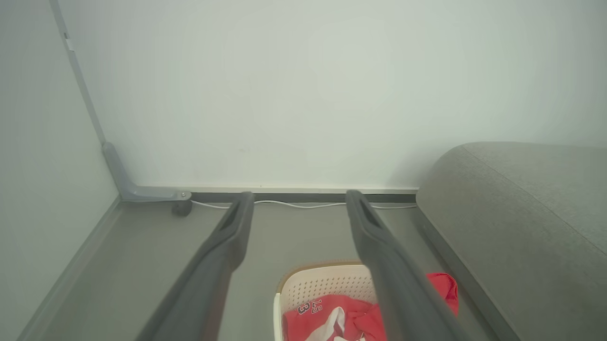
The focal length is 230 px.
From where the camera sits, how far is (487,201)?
0.52 metres

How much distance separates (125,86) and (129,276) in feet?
1.61

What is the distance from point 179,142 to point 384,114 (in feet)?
2.08

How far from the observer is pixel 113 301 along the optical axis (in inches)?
20.51

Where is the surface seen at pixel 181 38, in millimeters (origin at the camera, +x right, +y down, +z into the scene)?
(-292, -335, 532)

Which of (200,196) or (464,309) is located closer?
(464,309)

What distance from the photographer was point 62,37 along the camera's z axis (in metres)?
0.46

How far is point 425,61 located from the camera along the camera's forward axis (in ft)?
2.07

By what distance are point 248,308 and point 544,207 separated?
2.174ft

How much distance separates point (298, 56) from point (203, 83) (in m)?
0.26

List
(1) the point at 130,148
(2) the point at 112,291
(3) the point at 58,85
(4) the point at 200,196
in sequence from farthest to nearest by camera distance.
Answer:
(4) the point at 200,196 > (1) the point at 130,148 > (2) the point at 112,291 > (3) the point at 58,85

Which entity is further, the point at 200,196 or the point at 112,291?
the point at 200,196

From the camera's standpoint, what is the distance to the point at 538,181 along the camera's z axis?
0.47 m

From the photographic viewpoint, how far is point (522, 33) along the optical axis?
0.60 meters

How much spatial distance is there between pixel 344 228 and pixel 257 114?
468 millimetres

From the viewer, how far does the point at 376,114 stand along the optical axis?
0.71 metres

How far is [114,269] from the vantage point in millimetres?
587

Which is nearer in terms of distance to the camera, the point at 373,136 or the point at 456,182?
the point at 456,182

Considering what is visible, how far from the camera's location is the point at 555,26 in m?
0.60

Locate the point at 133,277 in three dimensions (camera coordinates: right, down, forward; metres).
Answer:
(-0.444, 0.254, 0.576)

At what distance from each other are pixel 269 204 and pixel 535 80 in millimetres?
968

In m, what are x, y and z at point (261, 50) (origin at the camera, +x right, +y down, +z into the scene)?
(-0.109, -0.323, 0.572)

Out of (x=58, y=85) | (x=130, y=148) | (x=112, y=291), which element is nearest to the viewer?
(x=58, y=85)
